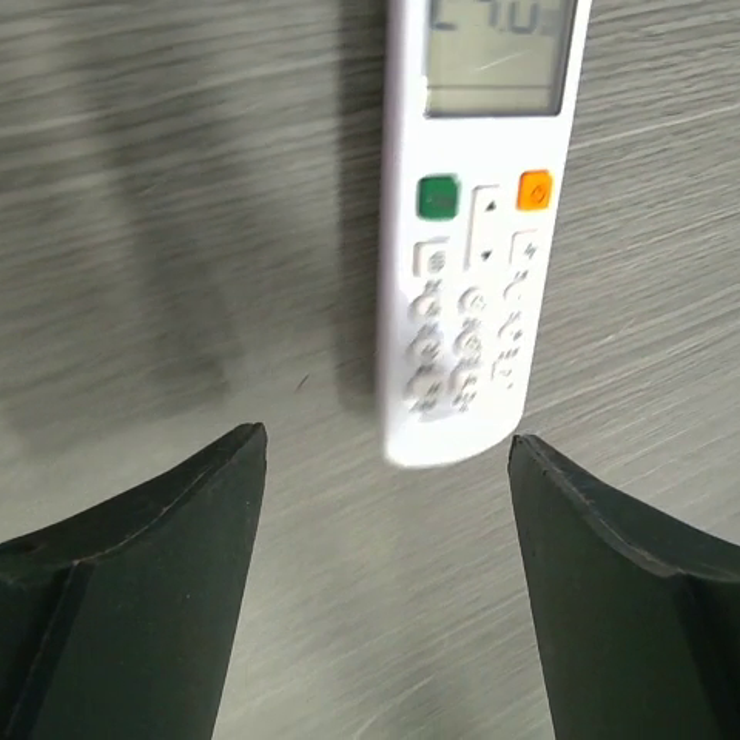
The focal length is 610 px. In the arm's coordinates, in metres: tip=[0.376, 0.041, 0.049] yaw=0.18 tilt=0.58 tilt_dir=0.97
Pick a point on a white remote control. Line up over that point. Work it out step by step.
White remote control: pixel (481, 80)
Going straight down, the gripper lands at: (342, 386)
Offset right in the image ~ 0.026 m
Offset up in the image ~ 0.081 m
Image right, in the arm's axes = (cos(yaw), sin(yaw)) = (cos(0.18), sin(0.18)) = (0.984, 0.179)
Image up, in the arm's axes = (-sin(yaw), cos(yaw)) = (-0.179, 0.984)
Move = offset right * image right + offset up * image up = 0.026 * (0.984, 0.179) + 0.081 * (-0.179, 0.984) = (0.011, 0.084) m
Target = tip + move = (0.376, 0.041) + (0.011, 0.084) = (0.387, 0.125) m
Length of the move = sqrt(0.011**2 + 0.084**2) = 0.085 m
Lined up already (within 0.02 m)? 0.085 >= 0.02, so no
